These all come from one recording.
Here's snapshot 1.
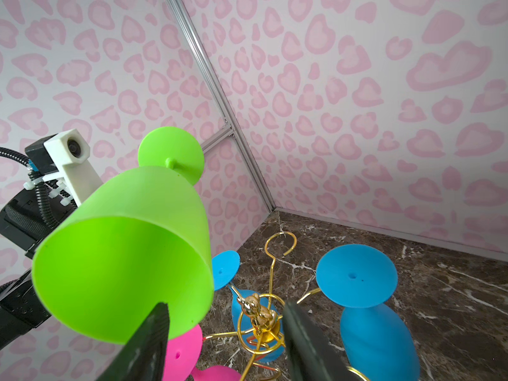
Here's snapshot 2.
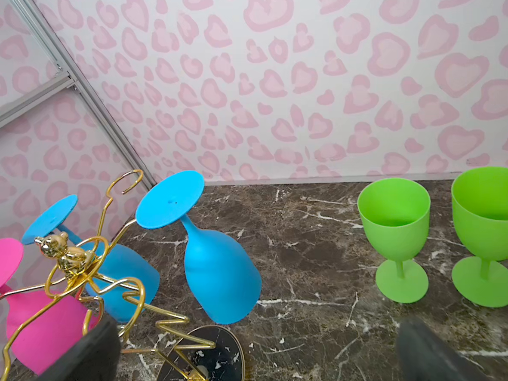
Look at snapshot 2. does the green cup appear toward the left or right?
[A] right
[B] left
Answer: [A]
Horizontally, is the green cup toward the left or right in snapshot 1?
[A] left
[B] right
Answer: [A]
